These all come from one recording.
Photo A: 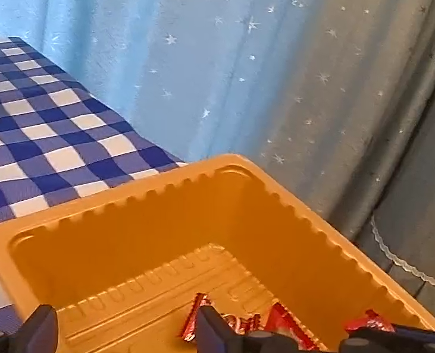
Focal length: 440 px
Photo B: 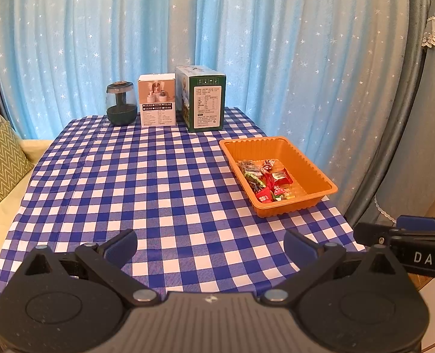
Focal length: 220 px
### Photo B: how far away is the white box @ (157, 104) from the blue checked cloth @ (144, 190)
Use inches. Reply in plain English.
The Euclidean distance from the blue checked cloth @ (144, 190) to the white box @ (157, 104) measures 15.3 in.

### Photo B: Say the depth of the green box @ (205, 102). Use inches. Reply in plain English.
Looking through the camera, the green box @ (205, 102) is about 28.6 in away.

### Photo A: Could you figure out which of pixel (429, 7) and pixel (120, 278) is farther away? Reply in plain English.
Seen from the camera, of pixel (429, 7) and pixel (120, 278) the further one is pixel (429, 7).

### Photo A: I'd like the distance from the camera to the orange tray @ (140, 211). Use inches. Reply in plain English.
The orange tray @ (140, 211) lies at roughly 11.1 in from the camera.

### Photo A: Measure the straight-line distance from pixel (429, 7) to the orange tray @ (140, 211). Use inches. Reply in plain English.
Pixel (429, 7) and the orange tray @ (140, 211) sit about 39.0 in from each other.

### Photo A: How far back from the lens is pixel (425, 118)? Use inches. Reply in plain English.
The camera is separated from pixel (425, 118) by 42.9 in.

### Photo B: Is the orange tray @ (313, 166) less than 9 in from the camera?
No

